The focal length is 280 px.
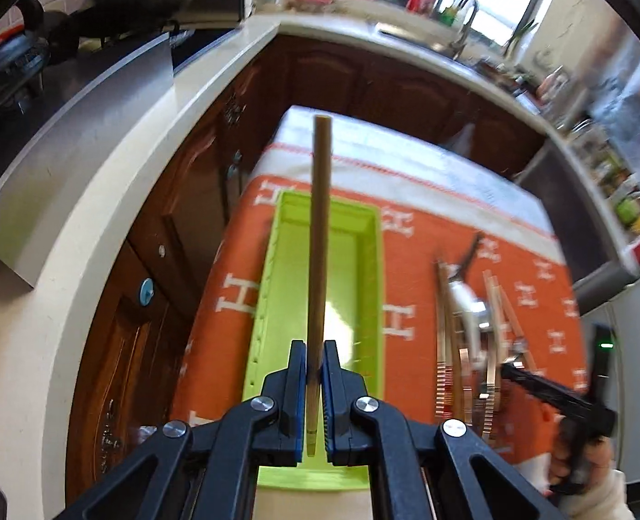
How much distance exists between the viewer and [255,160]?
89.1 cm

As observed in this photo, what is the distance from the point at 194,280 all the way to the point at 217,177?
0.23 m

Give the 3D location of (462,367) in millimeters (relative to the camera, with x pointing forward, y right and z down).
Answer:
(293, 175, 127)

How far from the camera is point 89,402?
0.19 m

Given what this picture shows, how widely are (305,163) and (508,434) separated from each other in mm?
486

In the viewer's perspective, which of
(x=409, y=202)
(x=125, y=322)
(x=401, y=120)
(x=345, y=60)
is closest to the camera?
(x=125, y=322)

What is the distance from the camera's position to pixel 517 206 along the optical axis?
522 mm

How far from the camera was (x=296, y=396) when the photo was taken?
80 millimetres

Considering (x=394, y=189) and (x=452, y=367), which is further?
(x=394, y=189)

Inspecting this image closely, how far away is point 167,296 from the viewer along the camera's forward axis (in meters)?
0.41

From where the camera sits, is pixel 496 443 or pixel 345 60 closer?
pixel 496 443

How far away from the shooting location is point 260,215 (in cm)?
34.0

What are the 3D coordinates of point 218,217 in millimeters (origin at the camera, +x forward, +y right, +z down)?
(640, -241, -104)

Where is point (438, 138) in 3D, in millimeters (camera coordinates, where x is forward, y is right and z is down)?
(963, 466, -479)

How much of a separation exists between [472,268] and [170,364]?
53.6 centimetres

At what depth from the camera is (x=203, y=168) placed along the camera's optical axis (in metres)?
0.48

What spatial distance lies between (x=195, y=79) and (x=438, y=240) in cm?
44.4

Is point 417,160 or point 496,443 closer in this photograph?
point 496,443

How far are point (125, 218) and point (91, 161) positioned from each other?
78mm

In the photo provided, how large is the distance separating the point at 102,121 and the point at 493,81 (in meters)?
1.31

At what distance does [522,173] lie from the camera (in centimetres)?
95.1

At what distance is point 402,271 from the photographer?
13.60 inches

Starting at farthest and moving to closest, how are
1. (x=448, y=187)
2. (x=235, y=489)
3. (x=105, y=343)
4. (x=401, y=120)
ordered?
(x=401, y=120) > (x=448, y=187) > (x=105, y=343) > (x=235, y=489)
